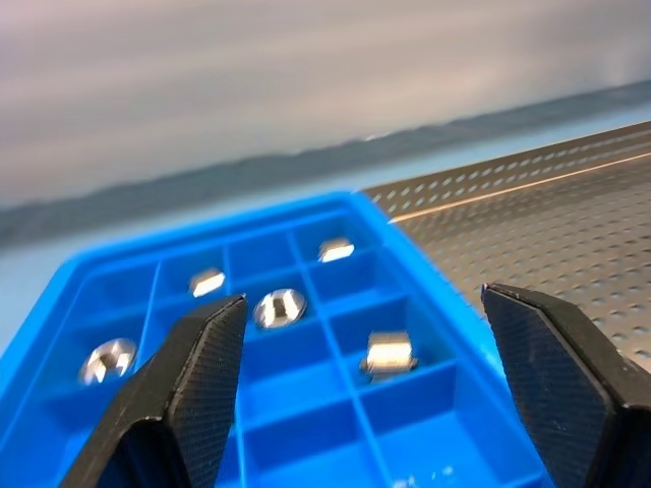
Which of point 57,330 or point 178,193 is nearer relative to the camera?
point 57,330

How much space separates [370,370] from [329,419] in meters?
0.039

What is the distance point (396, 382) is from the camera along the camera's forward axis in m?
0.182

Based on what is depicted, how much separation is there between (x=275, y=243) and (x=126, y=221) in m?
0.251

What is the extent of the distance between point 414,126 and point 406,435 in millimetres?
525

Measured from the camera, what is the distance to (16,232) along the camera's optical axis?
48.0 cm

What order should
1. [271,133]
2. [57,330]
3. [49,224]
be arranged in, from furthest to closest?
1. [271,133]
2. [49,224]
3. [57,330]

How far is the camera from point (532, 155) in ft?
1.406

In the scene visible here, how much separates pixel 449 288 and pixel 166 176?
477mm

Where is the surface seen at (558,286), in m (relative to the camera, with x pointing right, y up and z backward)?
(0.164, -0.028, -0.282)

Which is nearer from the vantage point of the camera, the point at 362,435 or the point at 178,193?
the point at 362,435

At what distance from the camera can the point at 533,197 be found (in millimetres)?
390

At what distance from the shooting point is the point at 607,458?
0.202 feet

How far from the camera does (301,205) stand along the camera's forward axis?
31.0cm

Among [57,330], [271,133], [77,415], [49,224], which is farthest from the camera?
[271,133]

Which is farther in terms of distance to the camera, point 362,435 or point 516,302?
point 362,435

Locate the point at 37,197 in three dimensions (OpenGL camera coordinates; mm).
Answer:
(-393, 67, -539)

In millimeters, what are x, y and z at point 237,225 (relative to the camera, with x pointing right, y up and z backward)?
(-66, 16, -301)

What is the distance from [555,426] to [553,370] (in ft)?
0.034

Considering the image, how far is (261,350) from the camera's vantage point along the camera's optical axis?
22.0 cm

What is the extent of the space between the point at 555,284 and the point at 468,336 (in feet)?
0.492

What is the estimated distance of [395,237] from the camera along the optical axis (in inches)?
9.93

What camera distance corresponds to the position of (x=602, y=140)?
17.34 inches
